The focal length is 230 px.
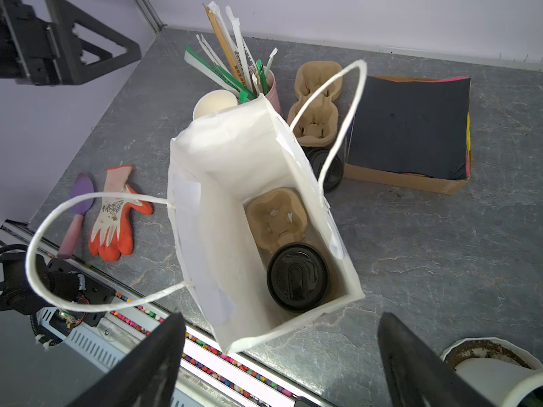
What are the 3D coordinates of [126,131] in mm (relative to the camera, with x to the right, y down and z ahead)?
(-408, -190, 653)

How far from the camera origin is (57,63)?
205mm

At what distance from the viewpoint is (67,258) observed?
52.5cm

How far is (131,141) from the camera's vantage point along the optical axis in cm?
63.7

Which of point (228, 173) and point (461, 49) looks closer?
point (228, 173)

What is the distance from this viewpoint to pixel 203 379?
41.4cm

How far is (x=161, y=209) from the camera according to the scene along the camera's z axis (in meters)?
0.544

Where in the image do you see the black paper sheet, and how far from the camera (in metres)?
(410, 126), 0.430 metres

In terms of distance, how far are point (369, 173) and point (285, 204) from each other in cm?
17.1

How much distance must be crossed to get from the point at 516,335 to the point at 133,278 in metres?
0.690

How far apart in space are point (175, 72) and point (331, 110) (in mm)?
509

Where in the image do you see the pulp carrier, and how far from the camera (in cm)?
[278, 215], 45.2 cm

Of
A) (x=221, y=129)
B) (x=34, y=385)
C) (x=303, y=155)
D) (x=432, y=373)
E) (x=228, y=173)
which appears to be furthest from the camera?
(x=34, y=385)

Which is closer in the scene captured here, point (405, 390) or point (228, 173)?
point (405, 390)

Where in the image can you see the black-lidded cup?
(299, 278)

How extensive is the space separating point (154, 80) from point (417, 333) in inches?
34.66

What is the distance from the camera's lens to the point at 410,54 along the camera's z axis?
56.5 centimetres

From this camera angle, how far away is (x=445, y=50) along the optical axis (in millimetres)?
531

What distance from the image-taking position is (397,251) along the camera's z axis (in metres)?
0.413

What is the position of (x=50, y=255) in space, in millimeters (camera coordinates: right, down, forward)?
(-523, 114, 561)
